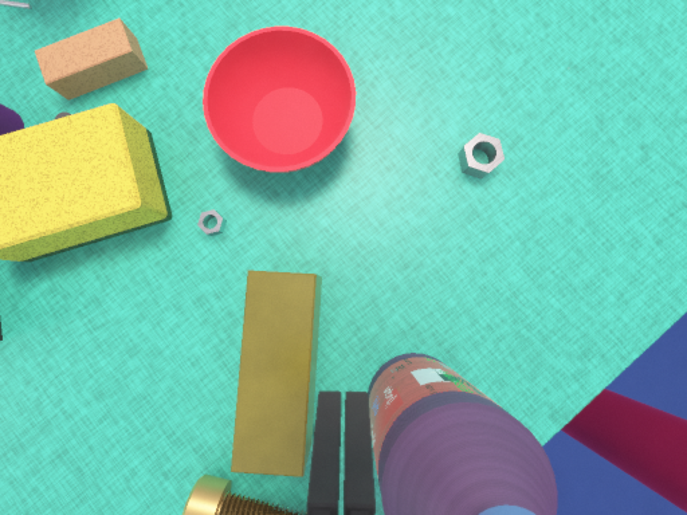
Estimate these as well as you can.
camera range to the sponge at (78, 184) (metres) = 0.204
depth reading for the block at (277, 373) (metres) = 0.187
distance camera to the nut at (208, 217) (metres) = 0.238
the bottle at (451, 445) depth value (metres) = 0.115
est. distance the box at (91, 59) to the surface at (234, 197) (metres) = 0.137
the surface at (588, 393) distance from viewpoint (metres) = 0.225
